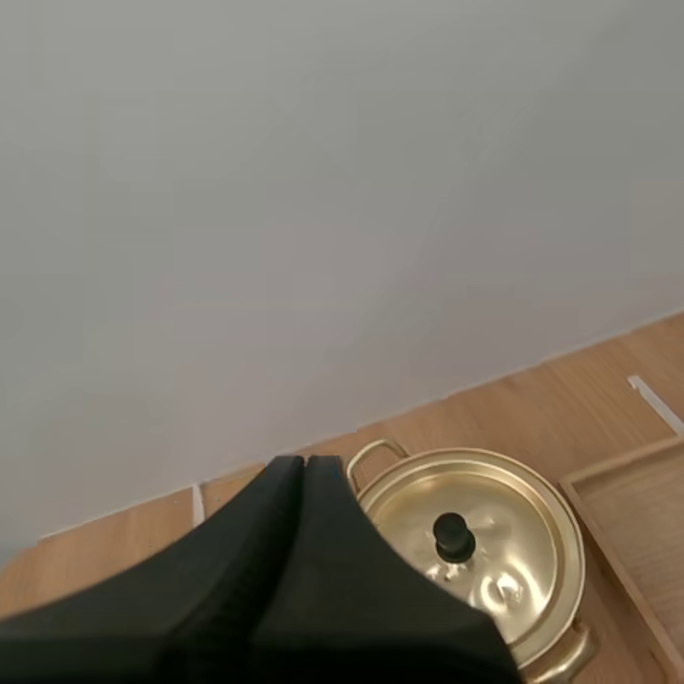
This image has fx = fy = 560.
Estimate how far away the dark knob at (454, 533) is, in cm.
38.5
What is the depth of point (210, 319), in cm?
45.2
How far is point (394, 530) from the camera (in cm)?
40.5
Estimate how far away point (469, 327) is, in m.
0.534
